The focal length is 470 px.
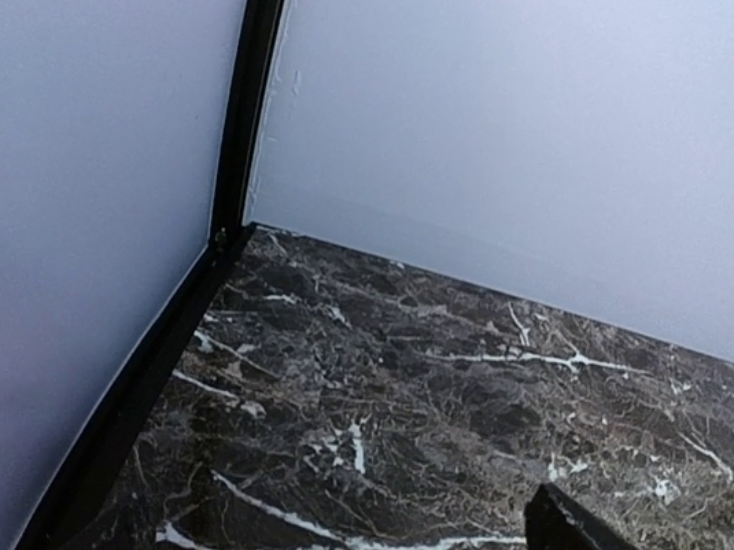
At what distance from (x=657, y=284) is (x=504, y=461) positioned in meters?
0.374

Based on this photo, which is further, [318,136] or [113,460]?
[318,136]

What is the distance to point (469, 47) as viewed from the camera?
0.416 metres

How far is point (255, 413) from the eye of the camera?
28.6cm

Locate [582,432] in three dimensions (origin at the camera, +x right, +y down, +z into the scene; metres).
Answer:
(0.181, 0.131, 0.352)

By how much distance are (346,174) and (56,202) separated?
336mm

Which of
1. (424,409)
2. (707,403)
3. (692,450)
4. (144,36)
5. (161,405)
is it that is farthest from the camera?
(707,403)

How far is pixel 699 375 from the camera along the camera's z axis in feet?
1.597

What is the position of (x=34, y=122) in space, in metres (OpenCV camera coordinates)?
(-0.136, -0.063, 0.153)

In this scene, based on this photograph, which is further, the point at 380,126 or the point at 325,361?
the point at 380,126

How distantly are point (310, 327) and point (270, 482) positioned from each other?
0.483 feet

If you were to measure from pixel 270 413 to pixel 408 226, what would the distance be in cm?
28.6

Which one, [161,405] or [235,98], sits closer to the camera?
[161,405]

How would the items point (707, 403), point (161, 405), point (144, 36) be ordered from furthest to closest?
point (707, 403) → point (161, 405) → point (144, 36)

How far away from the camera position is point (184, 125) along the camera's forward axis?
0.331 metres

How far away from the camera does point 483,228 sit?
0.510 m

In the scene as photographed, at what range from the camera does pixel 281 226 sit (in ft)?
1.729

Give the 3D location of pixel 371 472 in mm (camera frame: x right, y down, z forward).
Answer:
(4, 121, 273)

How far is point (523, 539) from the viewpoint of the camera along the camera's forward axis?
255 millimetres

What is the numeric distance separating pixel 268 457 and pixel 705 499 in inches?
14.80

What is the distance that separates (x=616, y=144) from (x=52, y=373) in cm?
53.9

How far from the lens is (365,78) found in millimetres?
439

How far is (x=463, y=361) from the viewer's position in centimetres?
39.1
